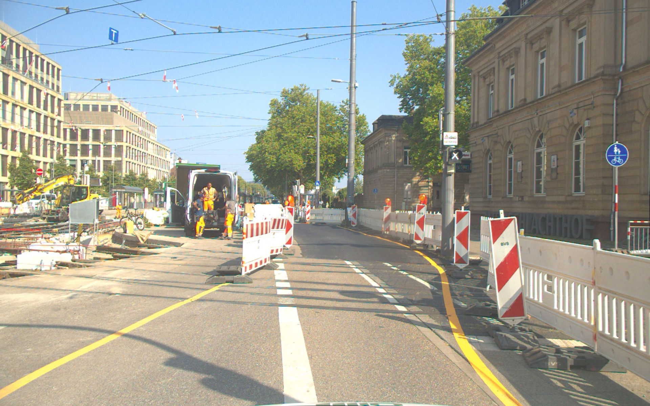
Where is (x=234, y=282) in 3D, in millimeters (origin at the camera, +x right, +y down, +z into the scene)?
(-1706, 1401, 9735)

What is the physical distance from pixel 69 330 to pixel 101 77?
15.0m

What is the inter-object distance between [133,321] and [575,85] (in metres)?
20.4

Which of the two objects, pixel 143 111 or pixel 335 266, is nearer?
pixel 335 266

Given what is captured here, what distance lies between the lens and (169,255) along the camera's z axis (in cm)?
1418

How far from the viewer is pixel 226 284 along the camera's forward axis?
31.1ft

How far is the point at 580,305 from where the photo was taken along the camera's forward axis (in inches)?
216

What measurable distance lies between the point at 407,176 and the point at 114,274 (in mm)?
54332

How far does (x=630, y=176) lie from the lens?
64.0 feet

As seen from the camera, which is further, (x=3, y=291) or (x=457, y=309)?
(x=3, y=291)

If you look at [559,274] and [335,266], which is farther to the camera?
[335,266]

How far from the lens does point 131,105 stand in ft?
80.2

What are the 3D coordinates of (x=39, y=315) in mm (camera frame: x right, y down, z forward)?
(-3643, 1384, 6839)

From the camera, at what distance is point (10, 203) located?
45.8 meters

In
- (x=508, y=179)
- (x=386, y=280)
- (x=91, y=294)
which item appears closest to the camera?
(x=91, y=294)

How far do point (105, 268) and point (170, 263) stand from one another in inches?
60.3

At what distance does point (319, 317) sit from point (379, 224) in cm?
2017

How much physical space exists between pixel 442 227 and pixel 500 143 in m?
15.6

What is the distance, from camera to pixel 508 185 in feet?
96.6

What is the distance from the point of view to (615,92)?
20.3m

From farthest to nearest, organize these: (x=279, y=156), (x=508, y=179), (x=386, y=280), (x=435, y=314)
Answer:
(x=279, y=156), (x=508, y=179), (x=386, y=280), (x=435, y=314)

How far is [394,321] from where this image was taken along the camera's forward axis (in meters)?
6.70

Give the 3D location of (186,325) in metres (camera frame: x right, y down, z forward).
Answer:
(-1.65, 1.37, 6.25)
